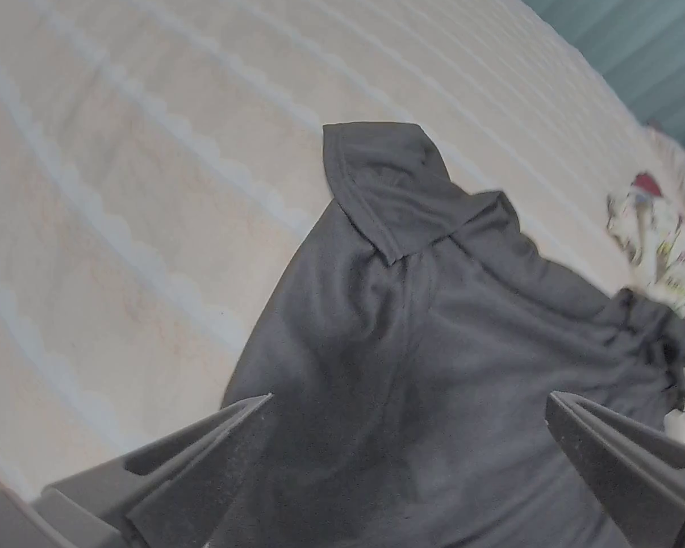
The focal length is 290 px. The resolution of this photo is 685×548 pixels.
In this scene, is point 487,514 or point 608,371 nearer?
point 487,514

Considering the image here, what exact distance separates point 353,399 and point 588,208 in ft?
1.27

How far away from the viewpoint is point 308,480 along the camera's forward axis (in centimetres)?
13.7

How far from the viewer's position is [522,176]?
0.902ft

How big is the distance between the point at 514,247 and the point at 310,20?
312 millimetres

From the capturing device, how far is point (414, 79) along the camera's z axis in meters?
0.27

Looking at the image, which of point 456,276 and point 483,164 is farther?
point 483,164

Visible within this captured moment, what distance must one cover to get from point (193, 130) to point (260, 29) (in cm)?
14.1

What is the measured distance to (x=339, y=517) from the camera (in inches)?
5.26

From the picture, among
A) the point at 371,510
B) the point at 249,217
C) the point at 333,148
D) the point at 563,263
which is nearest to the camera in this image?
the point at 371,510

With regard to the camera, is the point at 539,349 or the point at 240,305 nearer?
the point at 240,305

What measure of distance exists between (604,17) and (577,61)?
50.7 centimetres

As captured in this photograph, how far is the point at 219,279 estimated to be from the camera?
0.16 metres

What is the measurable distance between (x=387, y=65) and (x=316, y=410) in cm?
31.6

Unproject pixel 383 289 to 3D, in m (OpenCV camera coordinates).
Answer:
(0.025, 0.010, 0.182)

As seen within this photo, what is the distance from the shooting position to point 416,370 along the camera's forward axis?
17.2cm

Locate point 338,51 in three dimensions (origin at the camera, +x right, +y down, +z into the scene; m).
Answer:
(-0.014, -0.218, 0.249)

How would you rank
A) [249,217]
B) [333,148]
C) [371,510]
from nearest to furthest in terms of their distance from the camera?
[371,510] < [249,217] < [333,148]

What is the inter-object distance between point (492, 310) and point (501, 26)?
625mm

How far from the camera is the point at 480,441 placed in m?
0.17

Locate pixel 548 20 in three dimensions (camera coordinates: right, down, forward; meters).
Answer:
(0.826, -1.105, 0.792)

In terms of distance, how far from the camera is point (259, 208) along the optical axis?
0.601ft

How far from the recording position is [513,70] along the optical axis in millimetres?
366
